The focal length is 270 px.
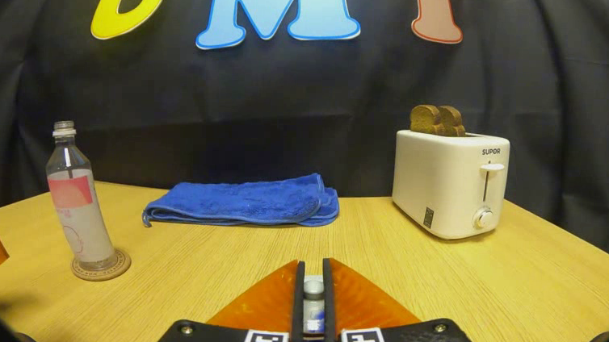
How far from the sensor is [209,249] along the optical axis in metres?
0.329

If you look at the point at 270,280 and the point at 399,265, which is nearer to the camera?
the point at 270,280

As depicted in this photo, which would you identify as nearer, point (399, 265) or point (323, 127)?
point (399, 265)

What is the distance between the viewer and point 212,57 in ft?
1.567

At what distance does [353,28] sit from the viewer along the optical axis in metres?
0.460

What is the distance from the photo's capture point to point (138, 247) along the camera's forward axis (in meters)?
0.308

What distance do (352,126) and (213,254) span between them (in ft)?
1.235

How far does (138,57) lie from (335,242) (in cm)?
61.9

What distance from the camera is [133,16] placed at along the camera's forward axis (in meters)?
0.429

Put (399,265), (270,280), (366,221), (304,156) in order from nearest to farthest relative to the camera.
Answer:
(270,280) → (399,265) → (366,221) → (304,156)

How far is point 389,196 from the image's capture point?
55.6 centimetres

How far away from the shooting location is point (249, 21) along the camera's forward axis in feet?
1.497

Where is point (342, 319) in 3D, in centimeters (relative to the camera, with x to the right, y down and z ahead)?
(1.5, 6.8, 8.8)

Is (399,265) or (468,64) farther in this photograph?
(468,64)

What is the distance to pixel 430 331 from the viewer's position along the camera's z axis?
65 mm

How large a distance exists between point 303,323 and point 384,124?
492 millimetres

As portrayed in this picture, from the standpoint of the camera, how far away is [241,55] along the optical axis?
47.7cm

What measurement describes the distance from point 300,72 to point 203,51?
222mm

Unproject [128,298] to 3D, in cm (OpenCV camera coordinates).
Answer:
(-18.8, 16.1, 19.8)

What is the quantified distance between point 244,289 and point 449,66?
61.5 cm

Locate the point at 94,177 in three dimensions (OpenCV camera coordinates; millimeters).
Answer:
(-624, 40, 588)

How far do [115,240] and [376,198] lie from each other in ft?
1.679

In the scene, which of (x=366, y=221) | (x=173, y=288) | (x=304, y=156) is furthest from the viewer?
(x=304, y=156)
